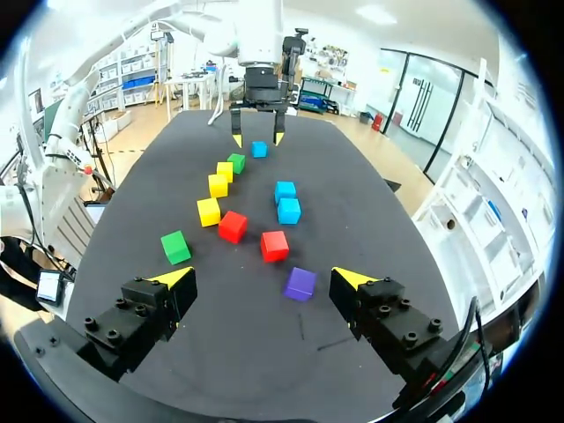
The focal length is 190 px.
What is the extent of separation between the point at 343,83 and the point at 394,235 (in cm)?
495.7

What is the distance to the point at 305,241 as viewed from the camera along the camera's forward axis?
284 mm

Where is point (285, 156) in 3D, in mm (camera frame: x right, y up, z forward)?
(40, 126, 466)

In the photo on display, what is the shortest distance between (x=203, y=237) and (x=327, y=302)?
198 mm

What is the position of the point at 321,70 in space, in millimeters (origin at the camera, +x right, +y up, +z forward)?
(1243, 3285, 3549)

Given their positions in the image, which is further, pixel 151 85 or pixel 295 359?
pixel 151 85

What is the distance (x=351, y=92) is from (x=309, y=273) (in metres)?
5.217

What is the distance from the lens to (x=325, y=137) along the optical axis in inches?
24.48

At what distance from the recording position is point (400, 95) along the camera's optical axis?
2.949m

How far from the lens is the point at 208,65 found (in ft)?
9.210

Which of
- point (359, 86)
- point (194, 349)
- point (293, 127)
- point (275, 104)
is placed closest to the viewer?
point (194, 349)

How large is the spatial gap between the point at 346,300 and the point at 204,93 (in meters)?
2.929

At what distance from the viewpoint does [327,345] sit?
6.68 inches

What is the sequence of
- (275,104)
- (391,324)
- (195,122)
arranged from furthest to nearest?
(195,122), (275,104), (391,324)

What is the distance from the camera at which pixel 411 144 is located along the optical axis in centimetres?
298.5

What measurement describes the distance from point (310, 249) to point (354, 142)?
3.094 m

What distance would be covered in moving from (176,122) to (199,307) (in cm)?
62.2

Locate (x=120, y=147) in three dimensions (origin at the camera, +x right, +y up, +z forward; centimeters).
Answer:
(-205.6, 79.5, 184.8)

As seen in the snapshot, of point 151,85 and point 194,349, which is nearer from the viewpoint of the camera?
point 194,349

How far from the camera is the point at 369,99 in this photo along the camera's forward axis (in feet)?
12.963

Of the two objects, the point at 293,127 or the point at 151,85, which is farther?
the point at 151,85

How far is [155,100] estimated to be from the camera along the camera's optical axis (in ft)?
10.210

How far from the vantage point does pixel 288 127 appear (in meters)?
0.630
